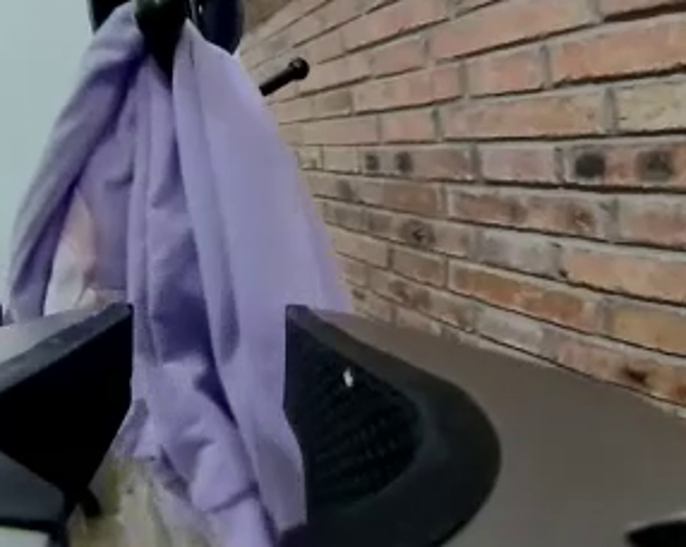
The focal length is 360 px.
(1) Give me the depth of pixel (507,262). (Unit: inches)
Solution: 21.5 in.
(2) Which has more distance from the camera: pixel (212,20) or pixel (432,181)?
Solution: Pixel (432,181).
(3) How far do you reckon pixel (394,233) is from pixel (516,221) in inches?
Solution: 9.1 in.
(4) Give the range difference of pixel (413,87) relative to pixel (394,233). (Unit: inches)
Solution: -5.8 in.
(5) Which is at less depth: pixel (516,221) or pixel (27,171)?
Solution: Pixel (516,221).
